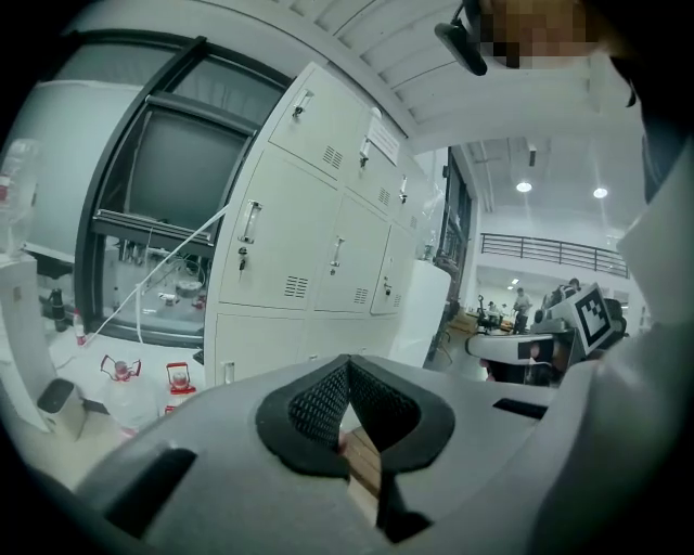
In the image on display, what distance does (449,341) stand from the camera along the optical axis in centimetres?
282.4

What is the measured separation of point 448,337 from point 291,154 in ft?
11.822

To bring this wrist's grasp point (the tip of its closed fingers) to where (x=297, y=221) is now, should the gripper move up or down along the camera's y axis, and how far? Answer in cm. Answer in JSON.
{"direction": "up", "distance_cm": 21.4}

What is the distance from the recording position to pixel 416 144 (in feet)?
4.711

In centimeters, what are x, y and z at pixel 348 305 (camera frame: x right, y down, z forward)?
(0.1, 11.3, 64.1)

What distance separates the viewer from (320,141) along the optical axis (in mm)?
442

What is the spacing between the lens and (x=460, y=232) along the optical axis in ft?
12.803

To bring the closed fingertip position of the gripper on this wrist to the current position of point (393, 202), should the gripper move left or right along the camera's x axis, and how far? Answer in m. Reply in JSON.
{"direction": "right", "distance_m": 0.203}

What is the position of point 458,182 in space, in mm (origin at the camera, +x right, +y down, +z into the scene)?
(3230, -2774, 3899)

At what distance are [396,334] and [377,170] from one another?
879 millimetres

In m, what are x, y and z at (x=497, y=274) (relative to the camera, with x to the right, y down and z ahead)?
(5.644, -0.070, 4.955)

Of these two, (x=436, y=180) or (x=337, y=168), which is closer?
(x=337, y=168)

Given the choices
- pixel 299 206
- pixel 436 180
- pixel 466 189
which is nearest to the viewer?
pixel 299 206

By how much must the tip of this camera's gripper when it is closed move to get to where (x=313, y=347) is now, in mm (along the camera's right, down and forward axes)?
(-133, 205, 453)

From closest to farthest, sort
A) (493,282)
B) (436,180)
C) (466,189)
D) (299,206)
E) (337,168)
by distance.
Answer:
(299,206), (337,168), (436,180), (466,189), (493,282)

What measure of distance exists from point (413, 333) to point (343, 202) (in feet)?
2.824

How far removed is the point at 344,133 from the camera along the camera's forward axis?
48.9 centimetres

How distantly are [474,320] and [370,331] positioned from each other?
4.793 m

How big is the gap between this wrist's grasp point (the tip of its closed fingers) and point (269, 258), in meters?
0.395

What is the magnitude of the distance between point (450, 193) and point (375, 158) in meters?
3.893

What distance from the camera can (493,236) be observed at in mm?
5136

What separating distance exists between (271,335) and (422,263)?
860 mm

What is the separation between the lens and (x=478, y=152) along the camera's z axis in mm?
3203

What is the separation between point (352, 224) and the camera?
588 millimetres

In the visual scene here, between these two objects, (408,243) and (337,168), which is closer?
(337,168)

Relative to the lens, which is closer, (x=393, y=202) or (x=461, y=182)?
(x=393, y=202)

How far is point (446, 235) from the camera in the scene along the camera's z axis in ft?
11.166
